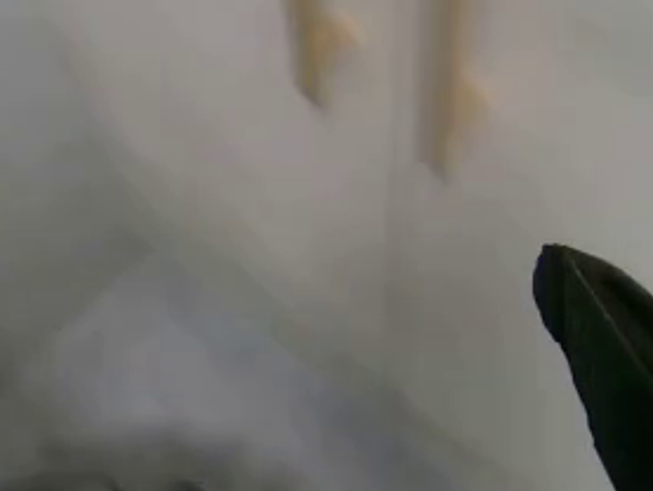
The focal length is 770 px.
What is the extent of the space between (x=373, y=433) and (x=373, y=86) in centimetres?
54.3

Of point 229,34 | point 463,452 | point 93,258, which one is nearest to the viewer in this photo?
point 229,34

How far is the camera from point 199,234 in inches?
33.05

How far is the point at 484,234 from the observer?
48.1 cm

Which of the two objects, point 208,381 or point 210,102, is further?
point 208,381

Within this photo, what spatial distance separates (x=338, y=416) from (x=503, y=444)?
268 mm

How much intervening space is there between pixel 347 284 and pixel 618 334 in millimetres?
559

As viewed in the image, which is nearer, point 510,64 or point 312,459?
point 510,64

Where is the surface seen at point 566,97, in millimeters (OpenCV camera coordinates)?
(104, -64, 364)

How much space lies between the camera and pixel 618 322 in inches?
4.35

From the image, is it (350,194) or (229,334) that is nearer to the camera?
(350,194)

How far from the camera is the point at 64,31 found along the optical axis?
0.699 m

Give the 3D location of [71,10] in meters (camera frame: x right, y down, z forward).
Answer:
(-0.221, -0.205, 0.652)

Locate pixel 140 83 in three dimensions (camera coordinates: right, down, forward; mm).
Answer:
(-164, -142, 667)

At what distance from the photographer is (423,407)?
0.745m

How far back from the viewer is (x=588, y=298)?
0.381 feet

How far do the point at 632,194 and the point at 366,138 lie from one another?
0.549ft

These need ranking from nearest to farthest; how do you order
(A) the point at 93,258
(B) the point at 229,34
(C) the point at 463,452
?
(B) the point at 229,34 < (C) the point at 463,452 < (A) the point at 93,258

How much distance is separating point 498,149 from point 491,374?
23.3 cm

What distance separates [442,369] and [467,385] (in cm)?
2.5

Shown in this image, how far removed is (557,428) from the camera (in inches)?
23.33

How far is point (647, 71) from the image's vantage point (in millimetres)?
328

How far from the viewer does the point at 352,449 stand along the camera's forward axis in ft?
2.907
